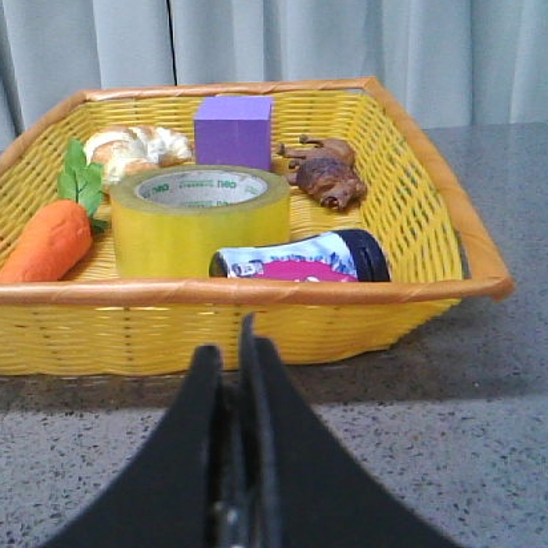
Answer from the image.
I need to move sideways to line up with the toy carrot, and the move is 0.106 meters left.
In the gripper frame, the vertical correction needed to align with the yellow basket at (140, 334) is 0.073 meters down.
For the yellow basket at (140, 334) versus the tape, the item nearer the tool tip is the yellow basket.
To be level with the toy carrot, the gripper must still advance 0.265 meters.
